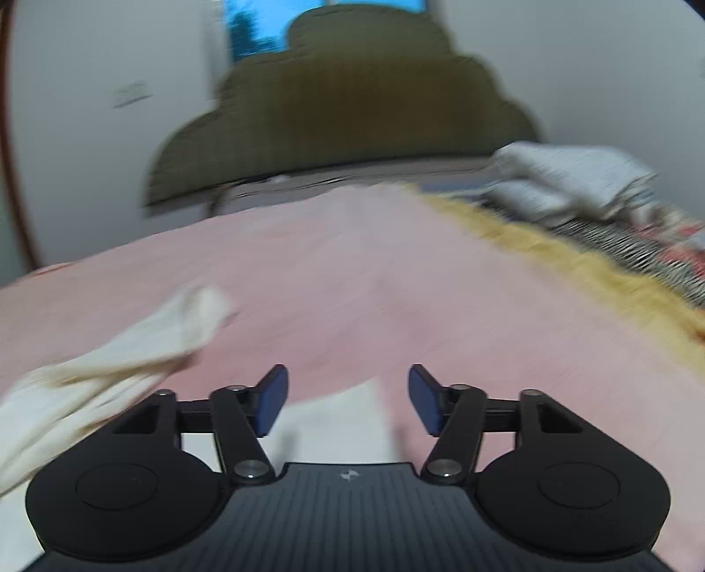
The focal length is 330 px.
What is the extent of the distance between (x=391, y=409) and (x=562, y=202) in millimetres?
565

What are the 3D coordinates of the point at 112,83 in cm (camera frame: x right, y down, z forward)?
(-102.7, -92.9, 90.3)

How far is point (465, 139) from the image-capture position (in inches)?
53.66

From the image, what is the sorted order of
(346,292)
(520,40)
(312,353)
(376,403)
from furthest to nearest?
(520,40) → (346,292) → (312,353) → (376,403)

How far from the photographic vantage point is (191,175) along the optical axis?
1.183 m

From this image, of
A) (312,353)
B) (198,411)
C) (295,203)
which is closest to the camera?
(198,411)

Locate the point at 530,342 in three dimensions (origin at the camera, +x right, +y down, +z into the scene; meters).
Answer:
(0.139, 0.034, 0.226)

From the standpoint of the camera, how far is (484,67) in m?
1.216

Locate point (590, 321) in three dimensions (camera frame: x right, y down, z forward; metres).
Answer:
(0.216, 0.021, 0.240)

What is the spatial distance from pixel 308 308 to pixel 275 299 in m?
0.041

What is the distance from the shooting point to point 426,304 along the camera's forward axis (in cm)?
28.6

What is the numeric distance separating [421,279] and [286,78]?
47.16 inches

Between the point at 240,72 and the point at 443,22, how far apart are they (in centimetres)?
95.5

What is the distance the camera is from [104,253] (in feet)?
1.832

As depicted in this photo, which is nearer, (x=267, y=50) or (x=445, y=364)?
(x=445, y=364)

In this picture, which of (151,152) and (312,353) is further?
(151,152)

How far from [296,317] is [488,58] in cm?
167.7

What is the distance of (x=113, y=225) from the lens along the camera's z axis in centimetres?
119.5

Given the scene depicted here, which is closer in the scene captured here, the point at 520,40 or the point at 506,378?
the point at 506,378

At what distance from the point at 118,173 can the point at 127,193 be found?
0.106 meters

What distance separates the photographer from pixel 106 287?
402 mm

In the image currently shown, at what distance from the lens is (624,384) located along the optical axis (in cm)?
16.9

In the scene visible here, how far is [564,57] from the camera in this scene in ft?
3.553
